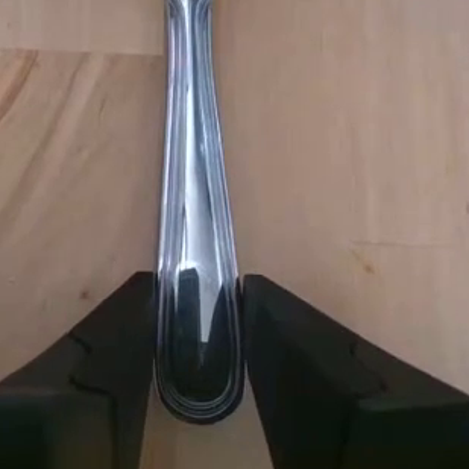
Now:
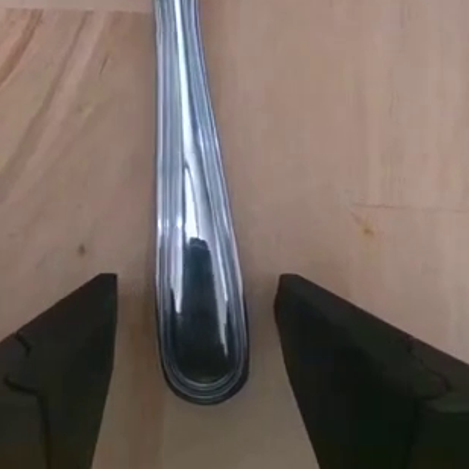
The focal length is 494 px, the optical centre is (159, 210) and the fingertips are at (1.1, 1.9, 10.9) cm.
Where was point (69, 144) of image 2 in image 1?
[68, 188]
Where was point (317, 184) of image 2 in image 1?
[317, 224]
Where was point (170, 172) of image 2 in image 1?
[175, 212]
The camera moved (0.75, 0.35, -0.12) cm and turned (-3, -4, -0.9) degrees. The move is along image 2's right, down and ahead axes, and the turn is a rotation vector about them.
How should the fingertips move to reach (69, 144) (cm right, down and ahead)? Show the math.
In image 1: (68, 188)
Lens distortion: small
With the camera's turn undone = (68, 188) rotated by (3, 4, 0.9) degrees = (104, 161)
Shift in x = 104 - 69 = 35 px
Pixels from centre = 104 - 159 = -55 px
Depth = (focal length × move right - pixels from centre × move ahead) / shift = (494 × 0.75 - (-55) × (-0.12)) / 35 = (370.5 - 6.6) / 35 = 363.9 / 35 = 10.4 cm
Right of the camera = (x - centre x) × depth / focal length = (69 - 159) × 10.4 / 494 = -1.9 cm
Down from the camera = (y - centre y) × depth / focal length = (144 - 210) × 10.4 / 494 = -1.4 cm
Offset = (right, down, depth) - fingertips = (-1.9, -1.4, 10.4) - (1.1, 1.9, 10.9) = (-3.0, -3.3, -0.5) cm
If I closed now, would that point be between the fingertips? no
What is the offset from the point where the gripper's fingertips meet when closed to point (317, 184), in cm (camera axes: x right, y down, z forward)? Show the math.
In image 1: (317, 224)
Lens distortion: small
With the camera's turn undone = (317, 224) rotated by (3, 4, 0.9) degrees = (356, 201)
Shift in x = 356 - 317 = 39 px
Pixels from centre = 356 - 159 = 197 px
Depth = (focal length × move right - pixels from centre × move ahead) / shift = (494 × 0.75 - 197 × (-0.12)) / 39 = (370.5 - (-23.64)) / 39 = 394.14 / 39 = 10.1 cm
Right of the camera = (x - centre x) × depth / focal length = (317 - 159) × 10.1 / 494 = 3.2 cm
Down from the camera = (y - centre y) × depth / focal length = (184 - 210) × 10.1 / 494 = -0.5 cm
Offset = (right, down, depth) - fingertips = (3.2, -0.5, 10.1) - (1.1, 1.9, 10.9) = (2.1, -2.4, -0.8) cm
If I closed now, would that point be between the fingertips? no
